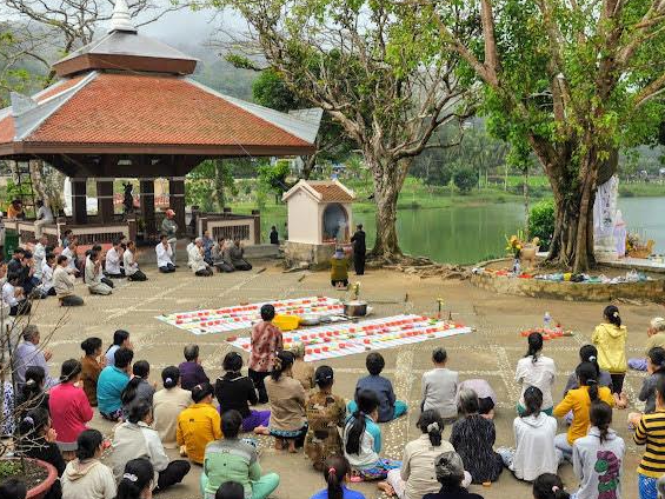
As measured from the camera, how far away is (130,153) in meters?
21.2

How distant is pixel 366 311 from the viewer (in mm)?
14238

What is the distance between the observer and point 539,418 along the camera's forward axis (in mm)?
6273

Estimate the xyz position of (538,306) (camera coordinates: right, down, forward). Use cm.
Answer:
(454, 126, 1528)

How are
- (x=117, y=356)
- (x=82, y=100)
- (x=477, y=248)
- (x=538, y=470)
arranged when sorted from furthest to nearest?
(x=477, y=248), (x=82, y=100), (x=117, y=356), (x=538, y=470)

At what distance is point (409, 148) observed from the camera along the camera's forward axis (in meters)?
22.6

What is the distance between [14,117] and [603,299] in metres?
16.7

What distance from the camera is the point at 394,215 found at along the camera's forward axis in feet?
76.7

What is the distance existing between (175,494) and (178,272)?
14.7 m

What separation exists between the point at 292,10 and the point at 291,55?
3.14 meters

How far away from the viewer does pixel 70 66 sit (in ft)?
83.0

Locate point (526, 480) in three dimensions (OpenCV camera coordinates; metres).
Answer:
(1.78, 2.11, 6.40)

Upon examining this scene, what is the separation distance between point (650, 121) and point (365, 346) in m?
11.3

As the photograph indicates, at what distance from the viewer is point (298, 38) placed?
75.0 feet

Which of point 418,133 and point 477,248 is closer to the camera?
point 418,133

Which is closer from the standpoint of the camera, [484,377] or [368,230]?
[484,377]

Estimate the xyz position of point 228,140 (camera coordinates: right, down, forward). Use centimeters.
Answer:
(-330, -350, 2275)

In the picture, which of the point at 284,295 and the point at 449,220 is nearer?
the point at 284,295

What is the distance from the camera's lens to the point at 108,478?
5570mm

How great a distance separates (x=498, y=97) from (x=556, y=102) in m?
1.75

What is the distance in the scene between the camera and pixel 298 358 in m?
8.23

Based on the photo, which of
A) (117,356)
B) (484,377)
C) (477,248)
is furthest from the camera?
(477,248)

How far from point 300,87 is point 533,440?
2050 centimetres
